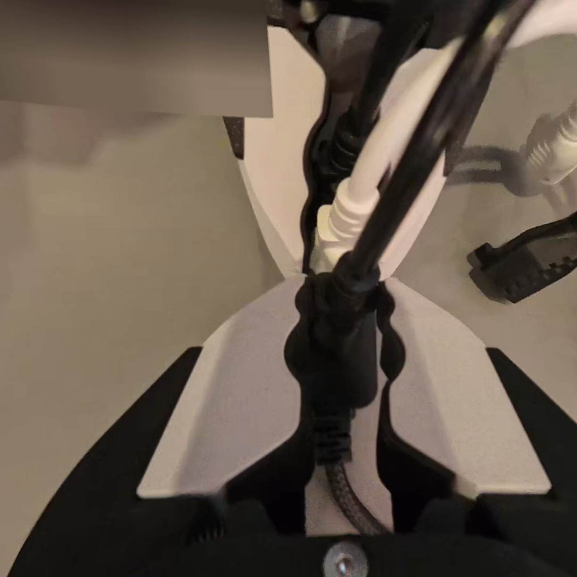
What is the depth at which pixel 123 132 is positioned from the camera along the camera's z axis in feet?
0.72

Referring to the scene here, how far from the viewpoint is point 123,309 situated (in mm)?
191

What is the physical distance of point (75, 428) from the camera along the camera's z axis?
17.7 centimetres

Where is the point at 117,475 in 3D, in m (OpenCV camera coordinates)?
(-0.028, 0.032, 0.070)

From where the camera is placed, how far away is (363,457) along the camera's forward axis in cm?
17.1

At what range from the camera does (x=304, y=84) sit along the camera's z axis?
0.419ft

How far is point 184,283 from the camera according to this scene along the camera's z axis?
19.5cm

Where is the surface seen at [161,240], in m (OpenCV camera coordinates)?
(-0.059, -0.023, 0.201)

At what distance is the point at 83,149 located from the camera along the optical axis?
215 mm

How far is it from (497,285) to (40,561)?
7.30 inches

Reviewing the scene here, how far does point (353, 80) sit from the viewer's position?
0.513ft

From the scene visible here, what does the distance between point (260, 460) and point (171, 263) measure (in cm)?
14.5

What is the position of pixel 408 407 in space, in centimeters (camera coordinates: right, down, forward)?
(2.5, 2.4, 7.4)

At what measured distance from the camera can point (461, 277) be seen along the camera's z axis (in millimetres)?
196
